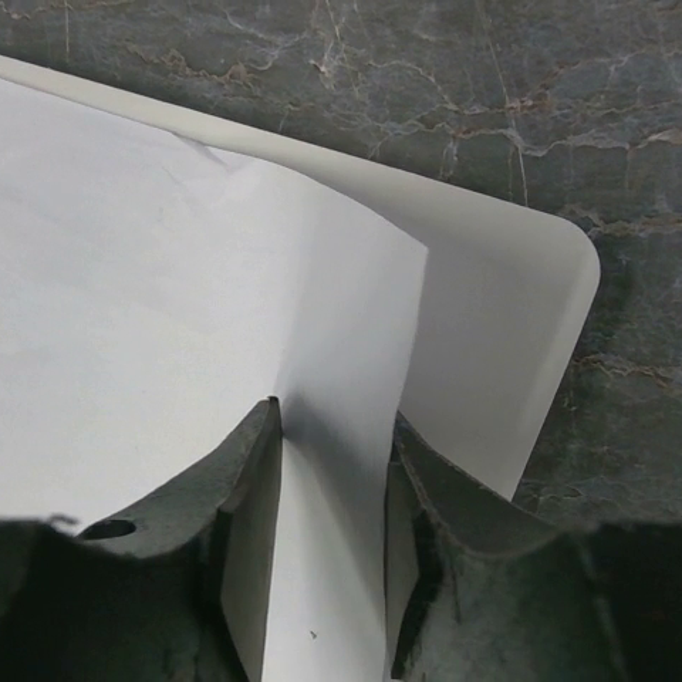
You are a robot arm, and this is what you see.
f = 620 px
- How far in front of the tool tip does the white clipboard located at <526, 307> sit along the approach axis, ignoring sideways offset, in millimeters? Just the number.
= 27
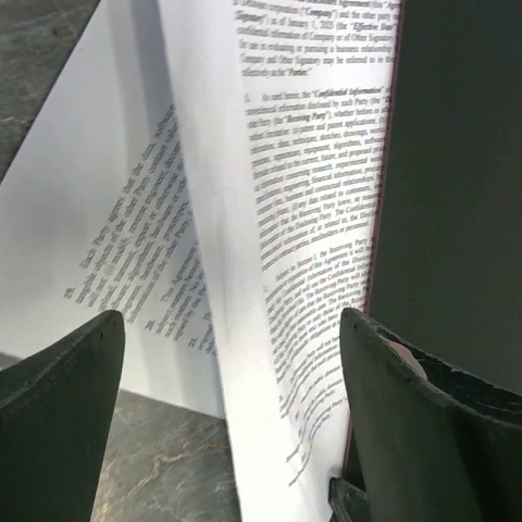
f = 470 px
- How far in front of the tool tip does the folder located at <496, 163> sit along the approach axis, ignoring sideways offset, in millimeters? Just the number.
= 126
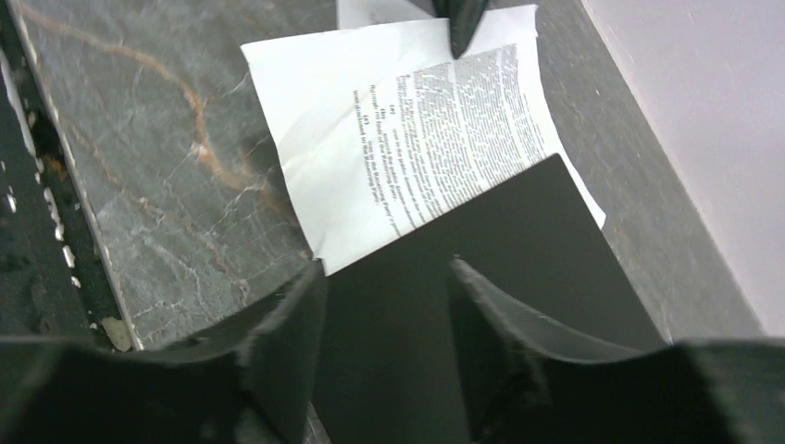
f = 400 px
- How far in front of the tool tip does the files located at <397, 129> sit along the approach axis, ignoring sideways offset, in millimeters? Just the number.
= 102
